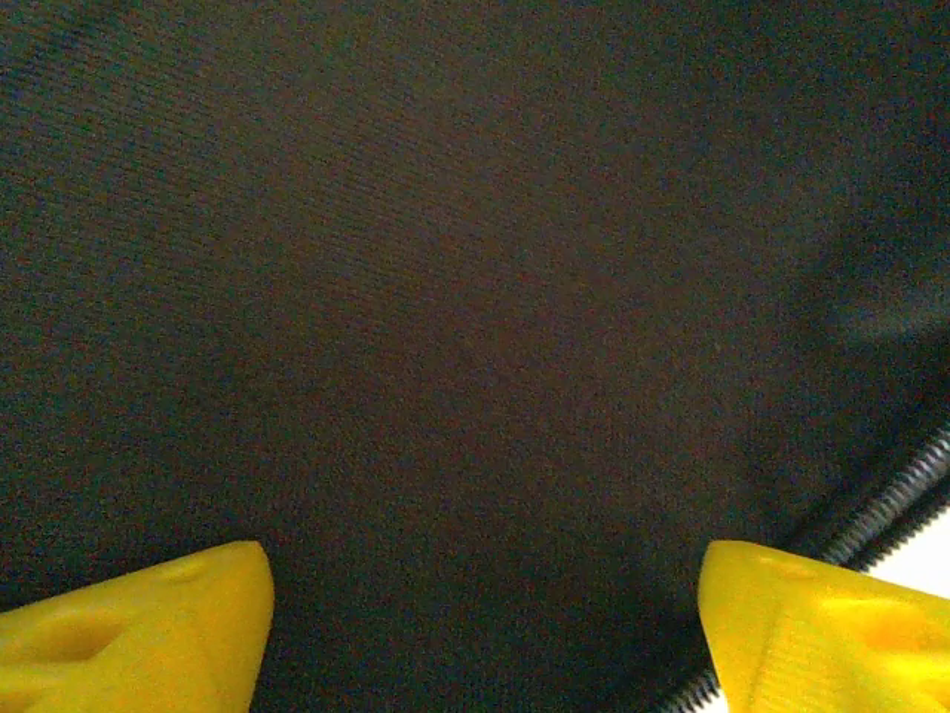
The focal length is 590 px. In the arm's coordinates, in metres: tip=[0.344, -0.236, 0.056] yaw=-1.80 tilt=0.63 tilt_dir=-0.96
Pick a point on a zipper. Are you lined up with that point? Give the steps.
Zipper: pixel (912, 501)
Where the gripper would land if it went straight down: (456, 551)
Gap right in the image ≈ 0.084 m
Gap up in the image ≈ 0.005 m
Image right, in the arm's axes = (cos(yaw), sin(yaw)) = (cos(-1.80), sin(-1.80)) = (-0.227, -0.974)
Image up, in the arm's axes = (-sin(yaw), cos(yaw)) = (0.974, -0.227)
Move = gap right × image right + gap up × image up = 0.084 × (-0.227, -0.974) + 0.005 × (0.974, -0.227) = (-0.014, -0.083) m
Target = tip + move = (0.344, -0.236) + (-0.014, -0.083) = (0.330, -0.319) m
Length of the move = √((-0.014)² + (-0.083)²) = 0.084 m
Lined up (within 0.02 m)? 0.084 ≥ 0.02, so no
